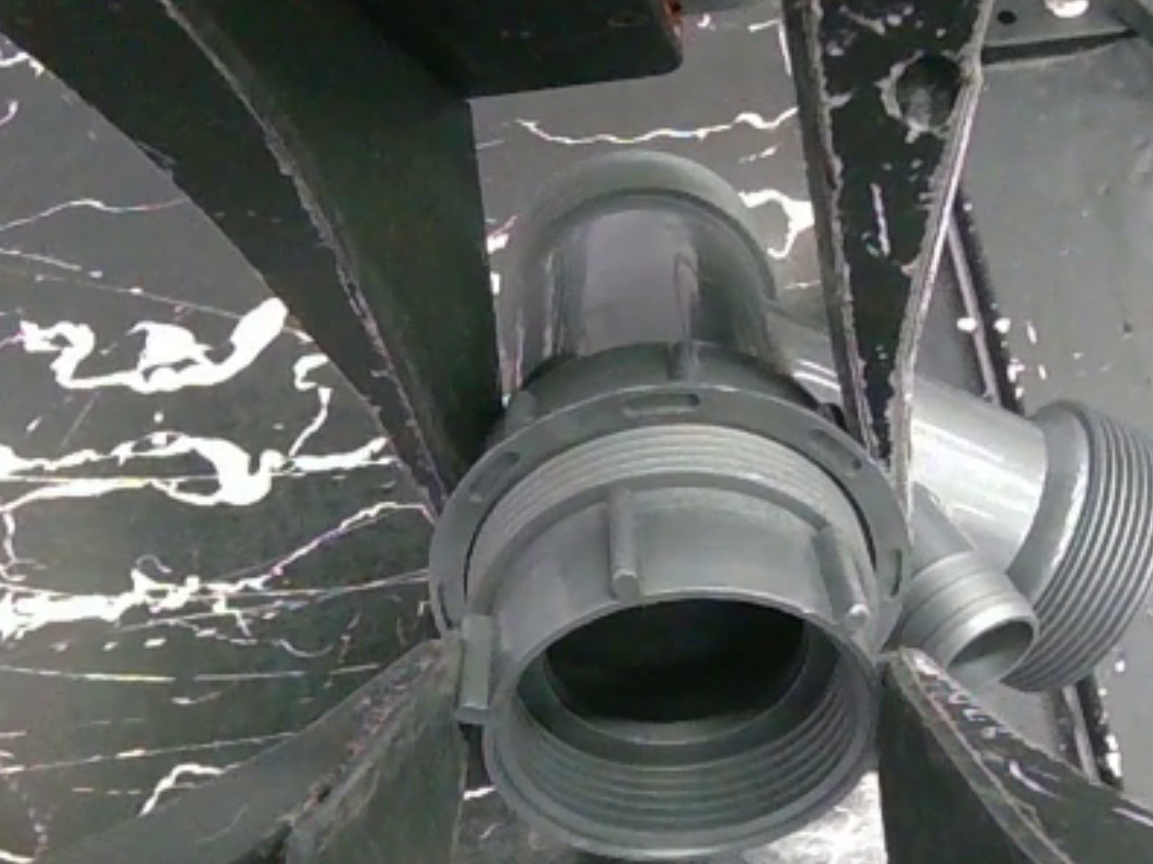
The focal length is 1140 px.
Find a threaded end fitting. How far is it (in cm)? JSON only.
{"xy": [1093, 558], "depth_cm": 20.3}
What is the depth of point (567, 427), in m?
0.149
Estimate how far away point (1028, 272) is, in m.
0.339
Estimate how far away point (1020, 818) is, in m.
0.091
